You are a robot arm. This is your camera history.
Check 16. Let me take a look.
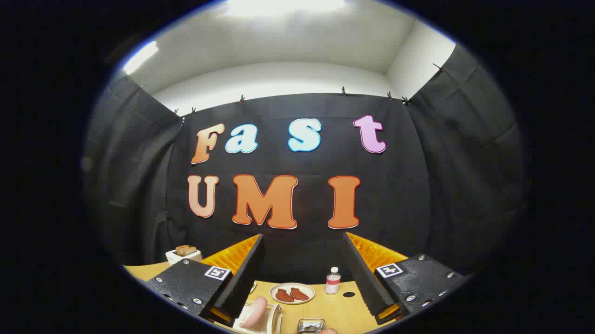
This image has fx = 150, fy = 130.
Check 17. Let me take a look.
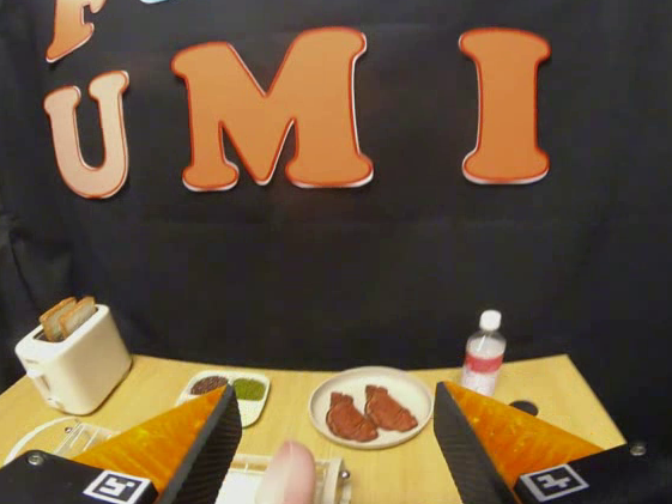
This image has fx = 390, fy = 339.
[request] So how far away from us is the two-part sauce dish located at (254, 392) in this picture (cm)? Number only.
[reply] 60.5
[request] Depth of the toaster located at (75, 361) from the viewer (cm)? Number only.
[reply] 49.2
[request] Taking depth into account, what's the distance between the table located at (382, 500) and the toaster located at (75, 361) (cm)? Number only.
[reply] 49.4
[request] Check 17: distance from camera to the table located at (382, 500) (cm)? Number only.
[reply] 38.9
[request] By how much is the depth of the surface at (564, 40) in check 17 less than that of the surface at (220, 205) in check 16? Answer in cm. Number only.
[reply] 24.5
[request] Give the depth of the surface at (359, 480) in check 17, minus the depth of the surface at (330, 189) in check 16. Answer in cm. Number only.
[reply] -27.1
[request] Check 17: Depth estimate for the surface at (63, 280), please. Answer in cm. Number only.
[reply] 83.9
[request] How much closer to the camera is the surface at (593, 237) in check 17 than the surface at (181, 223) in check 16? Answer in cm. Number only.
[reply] 11.7
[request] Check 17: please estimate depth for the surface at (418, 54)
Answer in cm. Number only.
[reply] 52.6
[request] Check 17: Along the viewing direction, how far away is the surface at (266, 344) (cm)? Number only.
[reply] 77.3
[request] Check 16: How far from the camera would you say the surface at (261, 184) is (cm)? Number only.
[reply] 72.9
